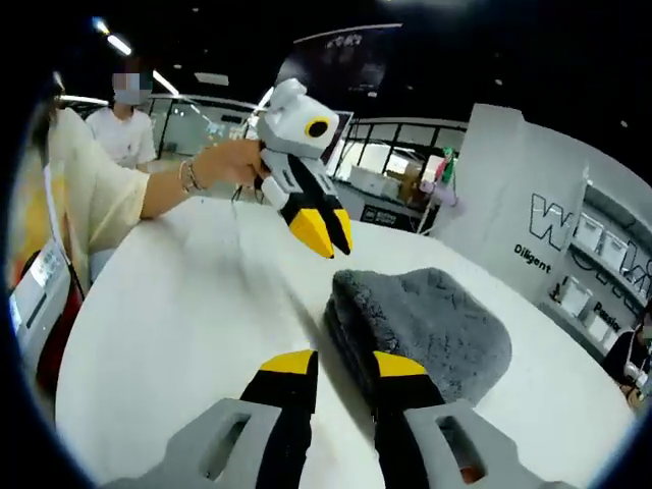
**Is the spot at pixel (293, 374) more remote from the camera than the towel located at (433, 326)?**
No

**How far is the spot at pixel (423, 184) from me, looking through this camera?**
208cm

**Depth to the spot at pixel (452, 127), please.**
296cm

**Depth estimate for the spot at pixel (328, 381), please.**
17cm

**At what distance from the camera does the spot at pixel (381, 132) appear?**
450cm

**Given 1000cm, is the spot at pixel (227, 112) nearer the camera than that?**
Yes

